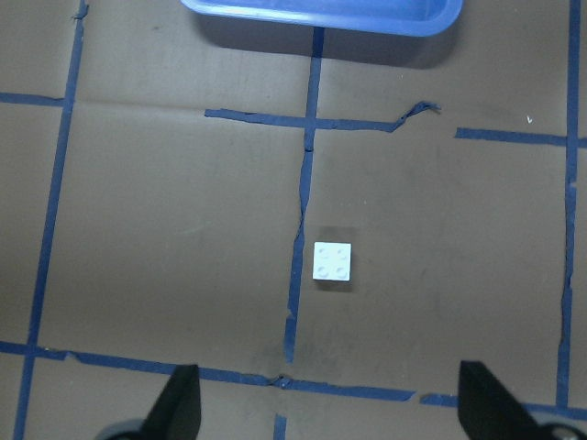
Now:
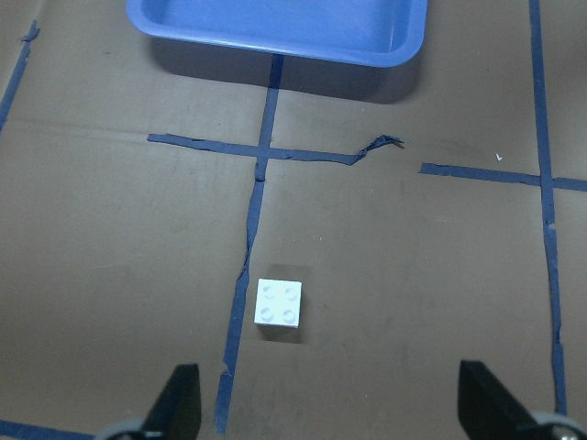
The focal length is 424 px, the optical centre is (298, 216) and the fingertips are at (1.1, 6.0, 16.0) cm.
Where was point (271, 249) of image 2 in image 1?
[322, 213]
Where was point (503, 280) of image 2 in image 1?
[525, 235]
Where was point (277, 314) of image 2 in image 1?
[332, 271]
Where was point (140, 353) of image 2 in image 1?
[219, 303]
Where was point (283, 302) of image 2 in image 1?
[336, 261]
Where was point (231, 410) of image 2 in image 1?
[296, 345]
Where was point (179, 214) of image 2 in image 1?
[239, 184]
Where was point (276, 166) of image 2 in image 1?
[323, 136]
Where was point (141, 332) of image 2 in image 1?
[218, 286]
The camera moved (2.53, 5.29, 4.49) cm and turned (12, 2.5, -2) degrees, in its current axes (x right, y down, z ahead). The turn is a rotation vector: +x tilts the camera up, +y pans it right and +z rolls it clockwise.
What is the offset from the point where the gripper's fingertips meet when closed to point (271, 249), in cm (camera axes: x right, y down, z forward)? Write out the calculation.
Match in image 1: (322, 213)
Lens distortion: small
Corrected for the turn = (322, 213) rotated by (-12, -2.5, 2) degrees = (302, 303)
Shift in y = 303 - 249 = 54 px
Pixels from centre = 303 - 216 = 87 px
Depth = (focal length * move down - pixels from centre * move ahead) / shift = (424 * 5.29 - 87 * 4.49) / 54 = (2242.96 - 390.63) / 54 = 1852.33 / 54 = 34.3 cm
Right of the camera = (x - centre x) * depth / focal length = (271 - 298) * 34.3 / 424 = -2.2 cm
Down from the camera = (y - centre y) * depth / focal length = (249 - 216) * 34.3 / 424 = 2.7 cm
Offset = (right, down, depth) - fingertips = (-2.2, 2.7, 34.3) - (1.1, 6.0, 16.0) = (-3.3, -3.3, 18.3) cm
Is that point where the fingertips would close? no
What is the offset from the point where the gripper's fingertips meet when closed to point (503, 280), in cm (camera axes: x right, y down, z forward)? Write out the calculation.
Match in image 1: (525, 235)
Lens distortion: small
Corrected for the turn = (525, 235) rotated by (-12, -2.5, 2) degrees = (506, 333)
Shift in y = 333 - 280 = 53 px
Pixels from centre = 333 - 216 = 117 px
Depth = (focal length * move down - pixels from centre * move ahead) / shift = (424 * 5.29 - 117 * 4.49) / 53 = (2242.96 - 525.33) / 53 = 1717.63 / 53 = 32.4 cm
Right of the camera = (x - centre x) * depth / focal length = (503 - 298) * 32.4 / 424 = 15.7 cm
Down from the camera = (y - centre y) * depth / focal length = (280 - 216) * 32.4 / 424 = 4.9 cm
Offset = (right, down, depth) - fingertips = (15.7, 4.9, 32.4) - (1.1, 6.0, 16.0) = (14.6, -1.1, 16.4) cm
Is that point where the fingertips would close? no
